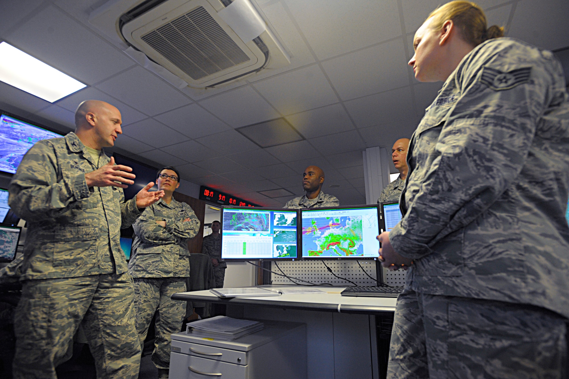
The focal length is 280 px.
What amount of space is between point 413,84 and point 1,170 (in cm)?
426

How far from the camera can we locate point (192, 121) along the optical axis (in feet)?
11.1

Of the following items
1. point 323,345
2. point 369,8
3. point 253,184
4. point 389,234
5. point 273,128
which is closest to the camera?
point 389,234

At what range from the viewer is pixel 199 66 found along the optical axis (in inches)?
92.7

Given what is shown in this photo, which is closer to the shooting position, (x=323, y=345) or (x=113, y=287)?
(x=113, y=287)

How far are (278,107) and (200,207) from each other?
10.9ft

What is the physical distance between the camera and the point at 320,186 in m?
3.04

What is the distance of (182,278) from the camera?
7.81ft

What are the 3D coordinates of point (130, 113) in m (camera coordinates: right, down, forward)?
(-1.77, -0.88, 3.21)

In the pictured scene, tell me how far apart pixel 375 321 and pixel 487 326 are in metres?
1.04

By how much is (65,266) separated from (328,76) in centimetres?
239

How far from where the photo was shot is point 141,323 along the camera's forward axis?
201 centimetres

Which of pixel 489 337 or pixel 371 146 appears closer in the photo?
pixel 489 337

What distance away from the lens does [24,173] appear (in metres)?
1.14

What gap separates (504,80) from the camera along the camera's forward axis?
1.83 ft

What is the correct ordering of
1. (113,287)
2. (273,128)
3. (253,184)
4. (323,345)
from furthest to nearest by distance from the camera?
1. (253,184)
2. (273,128)
3. (323,345)
4. (113,287)

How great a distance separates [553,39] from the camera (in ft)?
7.14

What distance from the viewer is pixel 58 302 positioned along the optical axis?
3.58 feet

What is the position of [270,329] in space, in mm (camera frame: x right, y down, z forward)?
(-68, 689, 1369)

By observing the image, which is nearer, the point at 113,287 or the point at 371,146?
the point at 113,287

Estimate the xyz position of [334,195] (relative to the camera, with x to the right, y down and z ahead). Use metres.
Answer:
(1.15, 0.13, 6.45)

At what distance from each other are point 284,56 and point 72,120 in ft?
9.25

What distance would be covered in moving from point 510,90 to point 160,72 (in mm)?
2512
